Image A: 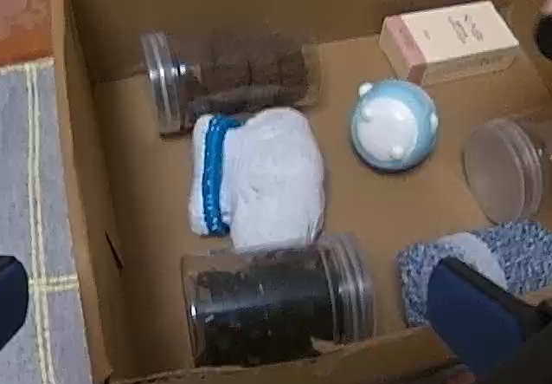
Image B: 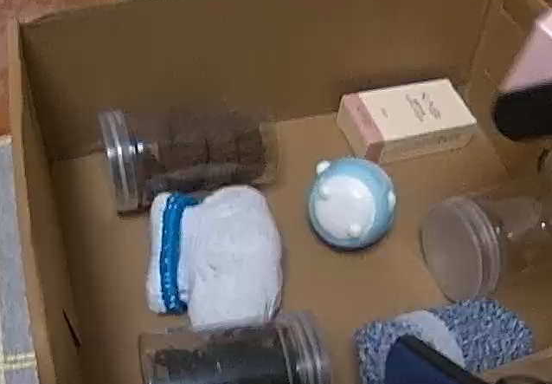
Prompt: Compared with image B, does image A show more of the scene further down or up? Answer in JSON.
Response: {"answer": "down"}

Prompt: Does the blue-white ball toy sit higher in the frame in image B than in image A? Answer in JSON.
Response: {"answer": "no"}

